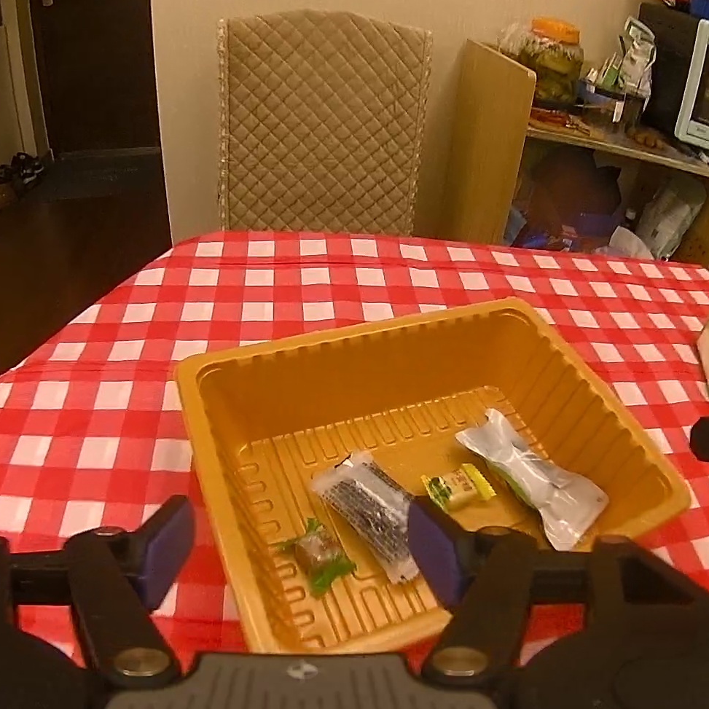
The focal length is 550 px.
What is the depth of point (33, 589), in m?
0.083
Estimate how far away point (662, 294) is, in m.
0.549
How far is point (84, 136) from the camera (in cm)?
273.3
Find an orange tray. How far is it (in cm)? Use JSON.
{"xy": [272, 414], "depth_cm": 37.1}
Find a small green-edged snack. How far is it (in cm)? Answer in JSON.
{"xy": [317, 551], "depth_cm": 29.6}
